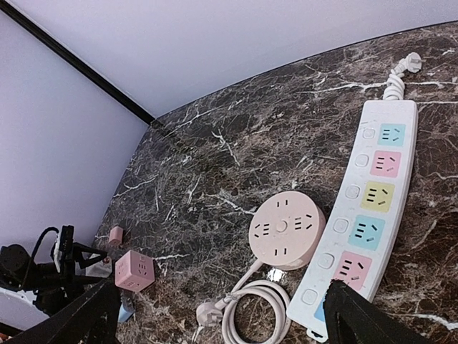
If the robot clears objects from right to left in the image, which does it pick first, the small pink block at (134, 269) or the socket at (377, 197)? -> the socket
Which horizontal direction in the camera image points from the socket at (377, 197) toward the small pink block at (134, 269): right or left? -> left
